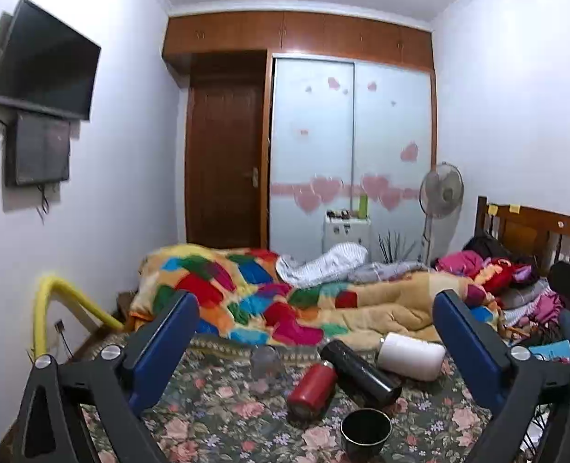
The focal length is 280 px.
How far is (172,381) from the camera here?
20.41 inches

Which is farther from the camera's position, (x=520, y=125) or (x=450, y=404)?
(x=520, y=125)

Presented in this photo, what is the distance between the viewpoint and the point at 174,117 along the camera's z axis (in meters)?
2.66

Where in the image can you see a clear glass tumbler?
(265, 360)

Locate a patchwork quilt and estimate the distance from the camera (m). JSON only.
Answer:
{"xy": [241, 298], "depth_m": 1.076}

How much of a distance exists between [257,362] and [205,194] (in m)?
2.65

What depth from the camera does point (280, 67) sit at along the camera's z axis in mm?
2140

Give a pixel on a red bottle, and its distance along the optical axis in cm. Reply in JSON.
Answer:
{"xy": [311, 389], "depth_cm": 43.7}

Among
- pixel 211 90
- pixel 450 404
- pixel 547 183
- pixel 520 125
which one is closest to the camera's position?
pixel 450 404

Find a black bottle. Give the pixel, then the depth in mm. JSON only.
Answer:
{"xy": [360, 373], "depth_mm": 467}

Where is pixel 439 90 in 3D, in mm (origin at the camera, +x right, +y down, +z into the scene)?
(1374, -1271, 2058)

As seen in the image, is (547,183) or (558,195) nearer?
(558,195)

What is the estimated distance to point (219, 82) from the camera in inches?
106.82

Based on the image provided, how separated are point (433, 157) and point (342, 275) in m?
1.83

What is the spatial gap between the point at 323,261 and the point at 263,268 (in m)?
0.28

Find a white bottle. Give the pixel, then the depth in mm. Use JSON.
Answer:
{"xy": [410, 355], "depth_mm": 481}

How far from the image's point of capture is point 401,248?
2.39m

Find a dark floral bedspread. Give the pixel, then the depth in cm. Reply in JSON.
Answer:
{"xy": [205, 436], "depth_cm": 37.7}

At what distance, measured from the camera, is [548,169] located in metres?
0.96

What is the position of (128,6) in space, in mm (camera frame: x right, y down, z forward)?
(-1158, -1502, 1267)

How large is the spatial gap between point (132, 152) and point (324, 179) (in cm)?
157.6

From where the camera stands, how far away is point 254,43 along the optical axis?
6.718ft

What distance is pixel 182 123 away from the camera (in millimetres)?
2775
